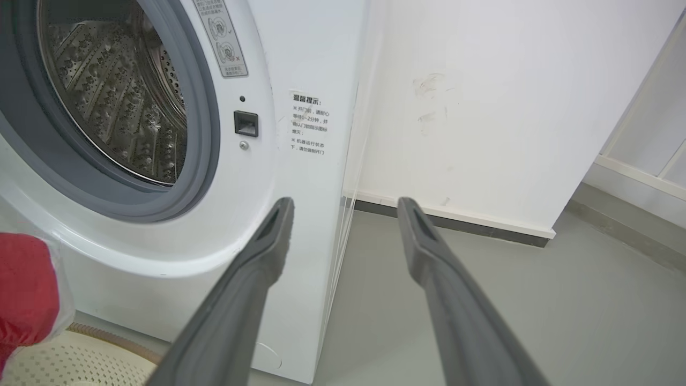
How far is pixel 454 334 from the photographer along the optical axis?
63 mm

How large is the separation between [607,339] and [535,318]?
17.9cm

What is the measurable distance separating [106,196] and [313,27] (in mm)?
373

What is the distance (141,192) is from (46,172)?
11.4 centimetres

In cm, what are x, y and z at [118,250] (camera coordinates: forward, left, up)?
(38.7, 33.7, -9.1)

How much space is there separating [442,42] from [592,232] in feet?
3.22

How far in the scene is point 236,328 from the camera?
62 mm

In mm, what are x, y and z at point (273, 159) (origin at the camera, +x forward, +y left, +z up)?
(252, 66, 29)

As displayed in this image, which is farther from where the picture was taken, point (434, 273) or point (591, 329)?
point (591, 329)

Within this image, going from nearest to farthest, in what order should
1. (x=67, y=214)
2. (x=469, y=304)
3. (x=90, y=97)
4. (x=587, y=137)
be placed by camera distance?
(x=469, y=304)
(x=67, y=214)
(x=90, y=97)
(x=587, y=137)

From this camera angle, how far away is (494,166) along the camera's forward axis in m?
0.81

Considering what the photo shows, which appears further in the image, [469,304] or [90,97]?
[90,97]

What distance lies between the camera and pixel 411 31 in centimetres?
68.9

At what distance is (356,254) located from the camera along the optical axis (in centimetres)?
79.6

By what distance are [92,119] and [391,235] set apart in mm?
824

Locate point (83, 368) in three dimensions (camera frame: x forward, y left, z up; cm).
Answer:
(40.8, 42.8, -29.6)

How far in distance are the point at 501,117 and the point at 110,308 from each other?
1.01 metres

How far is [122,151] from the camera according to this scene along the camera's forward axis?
1.832ft

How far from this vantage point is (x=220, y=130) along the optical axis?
0.26m

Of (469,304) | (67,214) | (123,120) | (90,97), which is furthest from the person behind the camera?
(123,120)

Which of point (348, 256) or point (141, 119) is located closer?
point (141, 119)

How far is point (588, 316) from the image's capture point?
26.64 inches

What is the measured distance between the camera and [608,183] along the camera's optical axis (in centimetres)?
119.9
